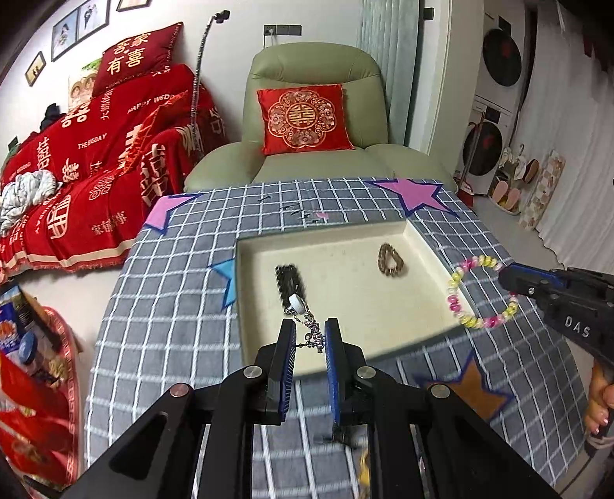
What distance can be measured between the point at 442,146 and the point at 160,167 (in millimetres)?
1387

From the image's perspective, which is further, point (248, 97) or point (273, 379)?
point (248, 97)

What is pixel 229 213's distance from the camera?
448 mm

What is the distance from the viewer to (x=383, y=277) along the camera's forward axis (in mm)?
330

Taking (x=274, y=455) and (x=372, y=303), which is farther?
(x=372, y=303)

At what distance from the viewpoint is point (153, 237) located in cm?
39.6

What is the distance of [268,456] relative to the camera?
16.3 cm

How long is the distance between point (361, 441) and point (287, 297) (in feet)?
0.622

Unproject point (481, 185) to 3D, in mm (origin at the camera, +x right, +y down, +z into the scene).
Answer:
(1501, -585, 1633)

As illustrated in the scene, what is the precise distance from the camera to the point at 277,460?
0.527 feet

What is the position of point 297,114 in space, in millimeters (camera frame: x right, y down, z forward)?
(-46, -609, 960)

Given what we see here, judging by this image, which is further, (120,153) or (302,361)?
(120,153)

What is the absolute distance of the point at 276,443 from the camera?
17.3 centimetres

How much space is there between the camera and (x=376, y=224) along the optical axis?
1.256 feet

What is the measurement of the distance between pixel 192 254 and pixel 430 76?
135.3cm

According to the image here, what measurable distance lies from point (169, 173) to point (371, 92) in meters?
1.069

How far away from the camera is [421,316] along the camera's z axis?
28.1cm

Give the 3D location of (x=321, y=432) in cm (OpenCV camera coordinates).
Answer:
(1.3, 17.5, 18.4)

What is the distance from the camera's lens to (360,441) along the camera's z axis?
0.570 ft

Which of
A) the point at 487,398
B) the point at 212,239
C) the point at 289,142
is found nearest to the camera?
the point at 487,398

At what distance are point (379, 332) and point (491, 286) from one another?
0.240m

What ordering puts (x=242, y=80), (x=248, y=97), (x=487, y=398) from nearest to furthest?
(x=487, y=398)
(x=248, y=97)
(x=242, y=80)

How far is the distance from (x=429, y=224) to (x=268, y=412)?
46.6 cm
